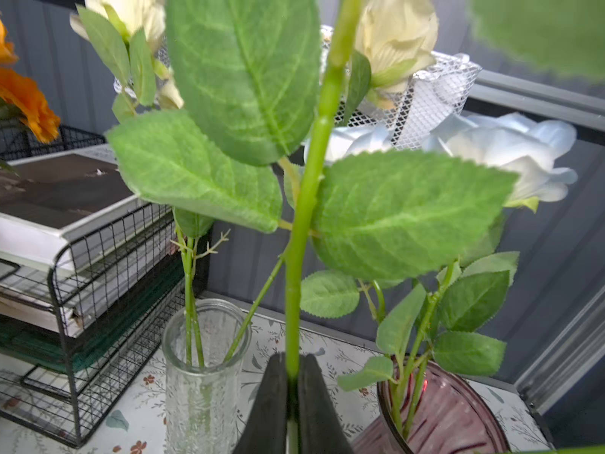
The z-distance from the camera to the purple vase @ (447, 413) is 23.1 cm.
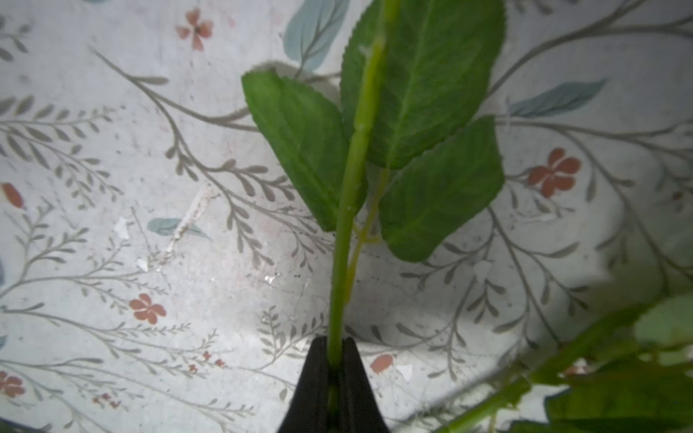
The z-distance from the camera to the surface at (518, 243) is 9.2 cm.
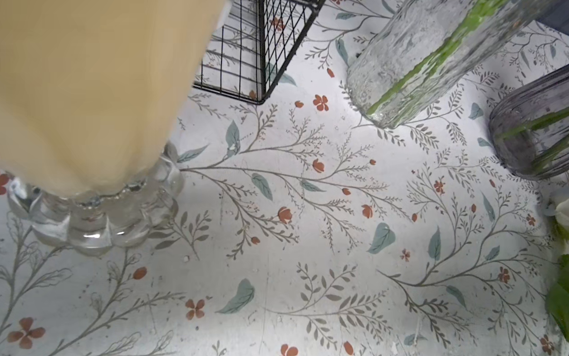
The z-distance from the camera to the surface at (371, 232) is 25.2 cm.
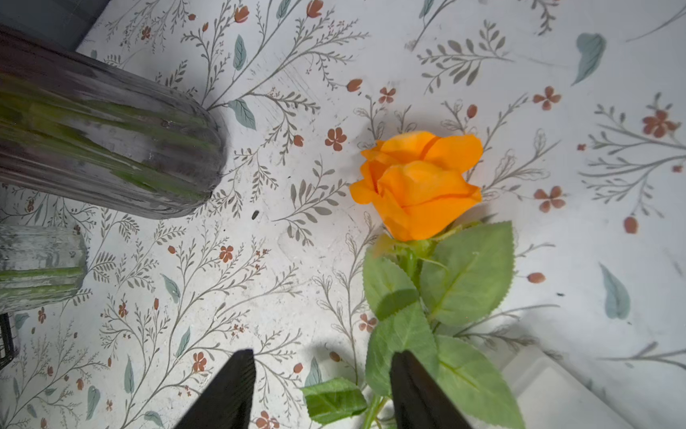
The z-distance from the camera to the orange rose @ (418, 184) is 14.0 cm.
